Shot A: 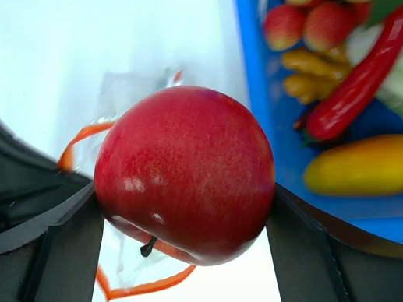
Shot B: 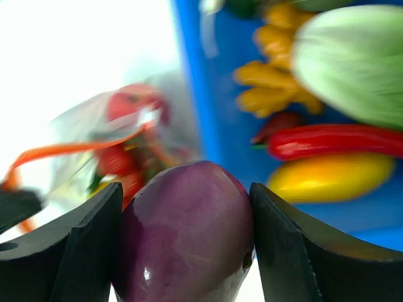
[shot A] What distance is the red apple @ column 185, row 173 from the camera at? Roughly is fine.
10 cm
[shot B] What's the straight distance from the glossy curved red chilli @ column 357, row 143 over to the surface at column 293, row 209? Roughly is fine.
19 cm
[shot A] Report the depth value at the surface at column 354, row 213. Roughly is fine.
26 cm
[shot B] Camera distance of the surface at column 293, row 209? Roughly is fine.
11 cm
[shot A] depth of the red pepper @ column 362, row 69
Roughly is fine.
25 cm
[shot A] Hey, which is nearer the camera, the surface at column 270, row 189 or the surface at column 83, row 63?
the surface at column 270, row 189
